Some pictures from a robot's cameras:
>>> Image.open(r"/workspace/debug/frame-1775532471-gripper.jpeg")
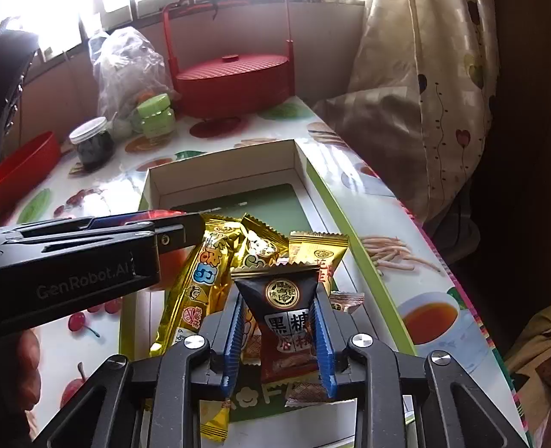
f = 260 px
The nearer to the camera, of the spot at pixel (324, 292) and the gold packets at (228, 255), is the spot at pixel (324, 292).
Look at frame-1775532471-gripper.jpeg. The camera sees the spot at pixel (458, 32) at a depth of 33.0 centimetres.
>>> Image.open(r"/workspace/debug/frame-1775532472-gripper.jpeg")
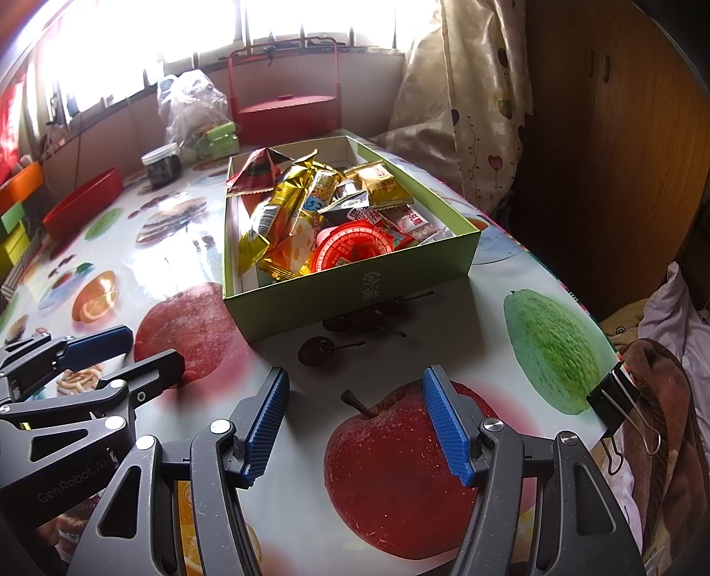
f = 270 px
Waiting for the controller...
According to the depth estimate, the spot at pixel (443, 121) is 55.8 centimetres from the camera.
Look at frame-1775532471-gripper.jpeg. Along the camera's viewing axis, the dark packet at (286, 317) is 10.3 centimetres out.
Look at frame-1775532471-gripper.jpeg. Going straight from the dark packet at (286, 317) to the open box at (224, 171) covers 18.3 centimetres.
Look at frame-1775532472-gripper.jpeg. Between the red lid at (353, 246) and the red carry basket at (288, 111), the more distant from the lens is the red carry basket.
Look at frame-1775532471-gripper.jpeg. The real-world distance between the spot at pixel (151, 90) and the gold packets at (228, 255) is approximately 40.1 centimetres.
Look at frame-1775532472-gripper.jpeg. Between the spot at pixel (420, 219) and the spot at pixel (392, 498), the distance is 16.8 centimetres.
